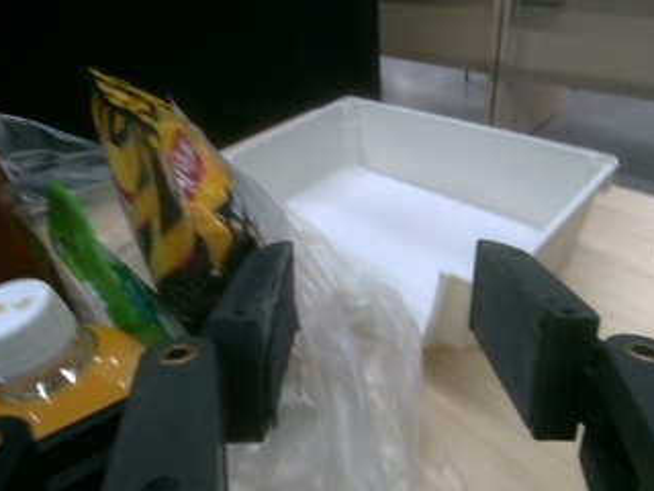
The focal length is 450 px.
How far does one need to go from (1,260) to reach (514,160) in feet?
1.255

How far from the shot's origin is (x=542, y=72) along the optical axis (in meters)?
1.474

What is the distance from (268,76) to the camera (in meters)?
1.482

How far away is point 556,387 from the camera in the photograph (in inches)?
2.81

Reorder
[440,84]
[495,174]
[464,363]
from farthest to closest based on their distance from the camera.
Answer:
[440,84] > [495,174] > [464,363]

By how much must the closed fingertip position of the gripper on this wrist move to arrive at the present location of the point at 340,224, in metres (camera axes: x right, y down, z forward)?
(0.001, -0.028, 0.339)

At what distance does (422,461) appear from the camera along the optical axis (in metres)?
0.255

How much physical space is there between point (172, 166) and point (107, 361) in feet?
0.271

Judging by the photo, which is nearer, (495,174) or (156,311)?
(156,311)

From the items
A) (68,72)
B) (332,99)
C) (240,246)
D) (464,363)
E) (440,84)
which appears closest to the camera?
(240,246)

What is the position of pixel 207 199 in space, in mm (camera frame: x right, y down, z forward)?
(-53, -21, 202)

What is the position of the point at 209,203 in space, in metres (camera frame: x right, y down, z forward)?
(-0.053, -0.019, 0.202)

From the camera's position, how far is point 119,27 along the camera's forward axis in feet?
3.813

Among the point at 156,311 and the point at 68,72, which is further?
the point at 68,72

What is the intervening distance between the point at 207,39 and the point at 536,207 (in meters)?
1.206

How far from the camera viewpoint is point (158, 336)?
206 mm

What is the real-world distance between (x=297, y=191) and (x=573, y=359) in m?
0.437

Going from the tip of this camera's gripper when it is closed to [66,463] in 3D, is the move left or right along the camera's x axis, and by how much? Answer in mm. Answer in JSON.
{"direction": "left", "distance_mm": 49}

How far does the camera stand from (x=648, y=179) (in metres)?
1.504

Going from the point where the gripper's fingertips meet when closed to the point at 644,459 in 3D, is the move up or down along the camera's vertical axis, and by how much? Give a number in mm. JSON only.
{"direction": "down", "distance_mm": 19}

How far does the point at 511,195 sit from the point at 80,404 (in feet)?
1.255

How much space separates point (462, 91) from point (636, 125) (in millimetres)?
846

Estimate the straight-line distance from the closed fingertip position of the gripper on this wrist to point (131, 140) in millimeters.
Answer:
141

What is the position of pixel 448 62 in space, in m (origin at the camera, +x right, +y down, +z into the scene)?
(0.476, -0.715, 1.714)

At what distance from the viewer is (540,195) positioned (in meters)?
0.397

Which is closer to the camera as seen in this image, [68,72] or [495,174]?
[495,174]

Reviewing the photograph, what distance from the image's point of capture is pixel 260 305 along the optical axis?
75 mm
